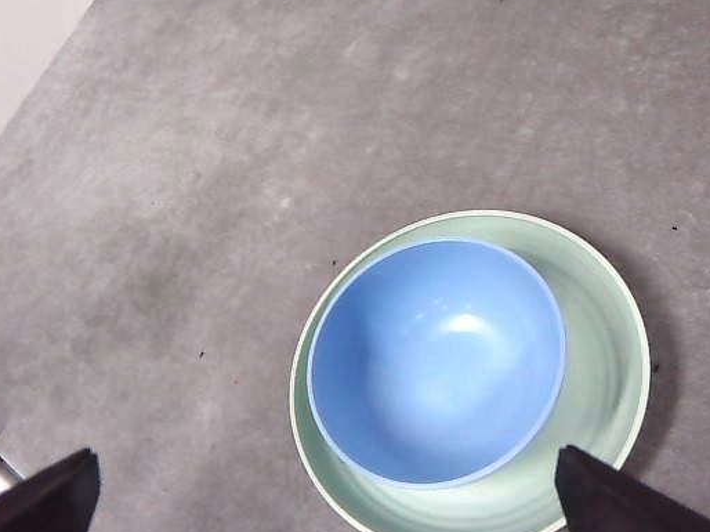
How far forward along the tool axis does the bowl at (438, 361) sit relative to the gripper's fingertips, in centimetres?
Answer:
Around 24 cm.
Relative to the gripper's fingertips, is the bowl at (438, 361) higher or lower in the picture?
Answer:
Higher.
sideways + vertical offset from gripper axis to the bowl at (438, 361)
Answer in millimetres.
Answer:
Right by 66 mm, then down by 88 mm.
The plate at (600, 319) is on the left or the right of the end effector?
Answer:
Right.
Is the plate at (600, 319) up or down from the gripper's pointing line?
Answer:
Down.
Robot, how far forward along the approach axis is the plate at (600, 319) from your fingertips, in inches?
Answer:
Around 8 in.
